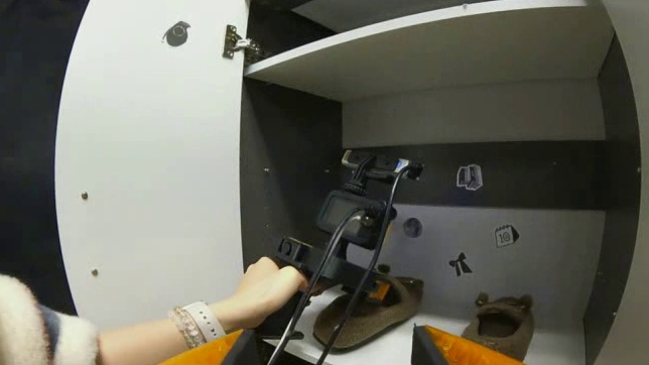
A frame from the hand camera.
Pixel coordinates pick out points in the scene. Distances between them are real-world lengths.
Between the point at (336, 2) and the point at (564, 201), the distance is 552 mm.
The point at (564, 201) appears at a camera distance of 410 mm.
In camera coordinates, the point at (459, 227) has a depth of 527 mm.
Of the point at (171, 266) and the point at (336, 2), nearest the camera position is the point at (171, 266).
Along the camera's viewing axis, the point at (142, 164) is 346 mm out.
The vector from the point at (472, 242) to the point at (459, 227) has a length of 39 mm.
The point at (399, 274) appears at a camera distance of 596 mm.
